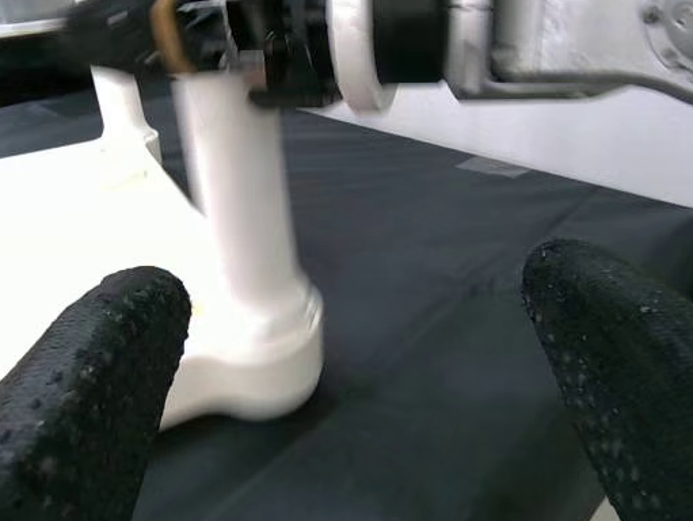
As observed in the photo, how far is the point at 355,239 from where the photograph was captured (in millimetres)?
397

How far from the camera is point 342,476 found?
230 millimetres

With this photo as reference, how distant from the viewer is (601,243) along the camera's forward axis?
0.386 metres

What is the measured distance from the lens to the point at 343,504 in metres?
0.220

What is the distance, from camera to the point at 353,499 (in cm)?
22.1

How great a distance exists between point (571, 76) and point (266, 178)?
11.4 centimetres

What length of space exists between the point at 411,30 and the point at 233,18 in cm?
5.3

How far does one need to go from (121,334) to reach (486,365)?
23.7cm

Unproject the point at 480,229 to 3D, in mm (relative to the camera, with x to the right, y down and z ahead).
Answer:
(99, -23, 408)

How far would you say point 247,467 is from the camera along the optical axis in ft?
0.769

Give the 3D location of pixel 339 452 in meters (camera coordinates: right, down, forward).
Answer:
(-0.003, 0.083, 0.240)

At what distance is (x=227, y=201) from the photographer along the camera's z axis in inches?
8.47

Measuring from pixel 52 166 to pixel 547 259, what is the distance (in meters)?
0.484

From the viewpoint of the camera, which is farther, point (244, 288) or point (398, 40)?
point (244, 288)

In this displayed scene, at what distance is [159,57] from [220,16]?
0.089 feet

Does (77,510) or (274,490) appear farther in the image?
(274,490)

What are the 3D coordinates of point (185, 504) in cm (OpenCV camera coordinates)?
(-6.4, 9.7, 22.0)

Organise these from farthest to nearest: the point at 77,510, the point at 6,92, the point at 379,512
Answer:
1. the point at 6,92
2. the point at 379,512
3. the point at 77,510

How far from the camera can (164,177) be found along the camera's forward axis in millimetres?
447

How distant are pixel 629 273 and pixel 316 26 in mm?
117

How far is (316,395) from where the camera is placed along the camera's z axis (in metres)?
0.269

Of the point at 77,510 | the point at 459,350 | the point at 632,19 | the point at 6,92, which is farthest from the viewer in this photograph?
the point at 6,92
